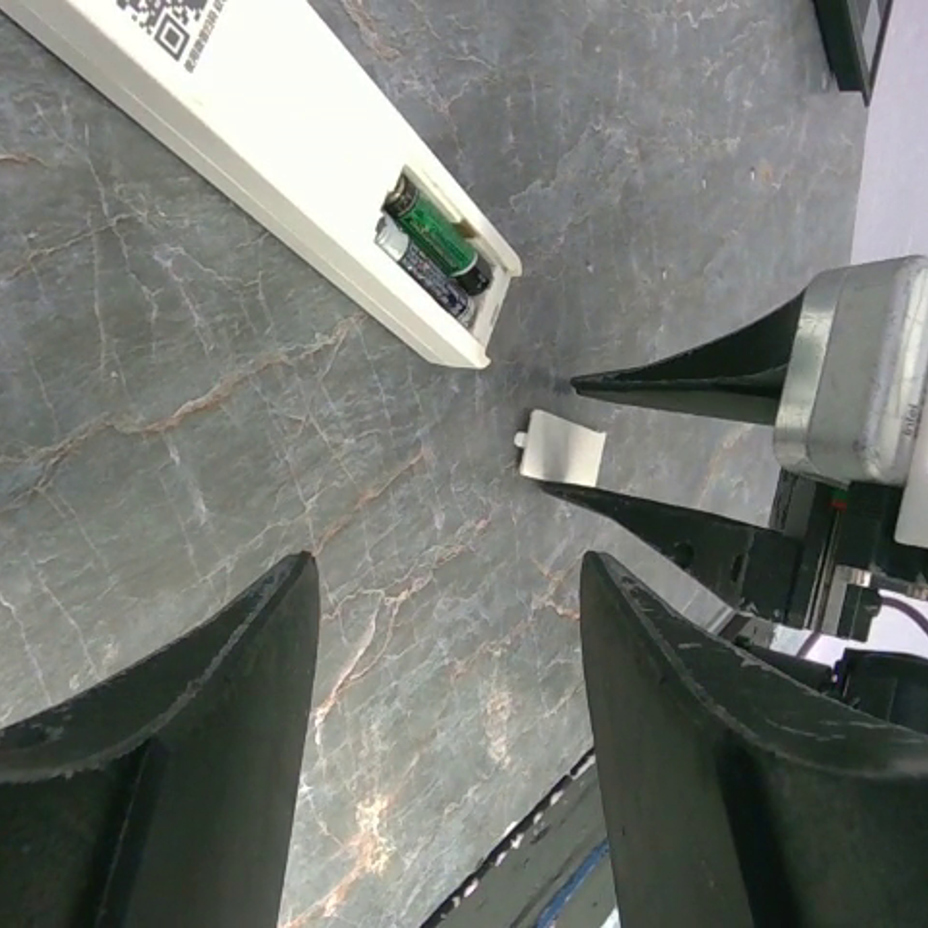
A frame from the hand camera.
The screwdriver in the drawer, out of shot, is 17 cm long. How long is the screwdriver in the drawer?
17 cm

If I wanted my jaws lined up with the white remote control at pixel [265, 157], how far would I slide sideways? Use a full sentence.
The lateral shift required before the jaws line up with the white remote control at pixel [265, 157] is 0.034 m to the left.

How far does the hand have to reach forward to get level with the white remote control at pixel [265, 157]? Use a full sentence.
To be level with the white remote control at pixel [265, 157], the gripper must still advance 0.066 m.

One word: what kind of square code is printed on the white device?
QR

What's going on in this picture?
A second robot gripper holds a small white cover near a white remote control whose open compartment shows two batteries, all over a grey veined surface.

